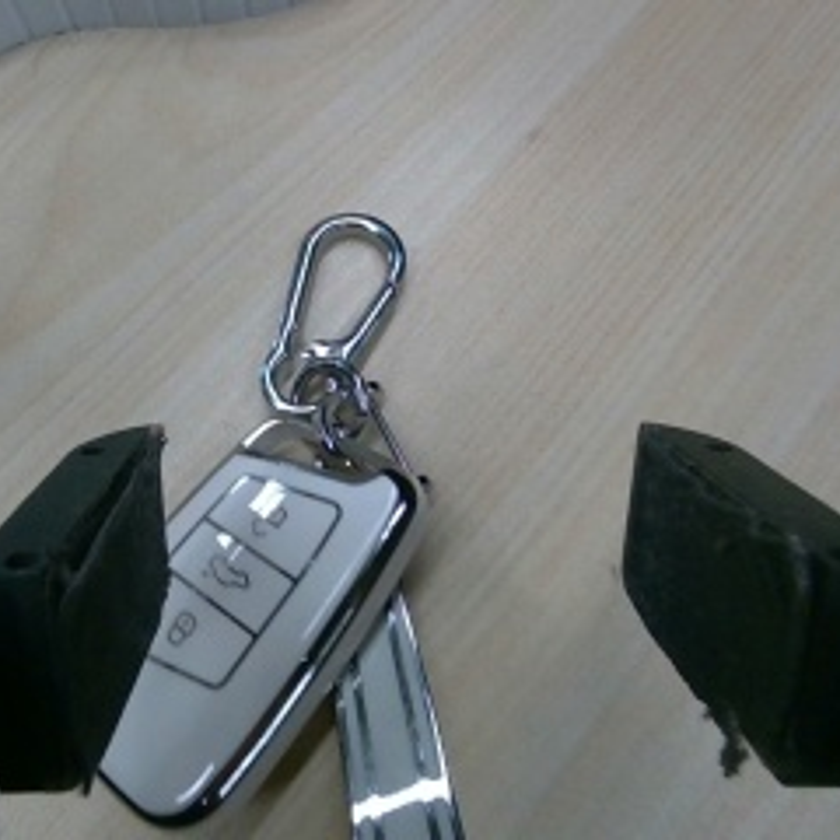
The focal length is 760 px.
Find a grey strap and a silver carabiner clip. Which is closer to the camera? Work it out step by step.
Grey strap: pixel (393, 726), depth ≈ 12.0 cm
Silver carabiner clip: pixel (344, 306), depth ≈ 15.6 cm
Compare the depths: 12.0 < 15.6
Answer: grey strap
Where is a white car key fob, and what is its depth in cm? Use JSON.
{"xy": [267, 645], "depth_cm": 11.6}
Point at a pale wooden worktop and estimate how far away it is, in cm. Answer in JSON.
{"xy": [733, 229], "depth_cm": 16.0}
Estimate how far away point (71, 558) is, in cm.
7.1
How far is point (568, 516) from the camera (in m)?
0.144
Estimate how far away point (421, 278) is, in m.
0.158
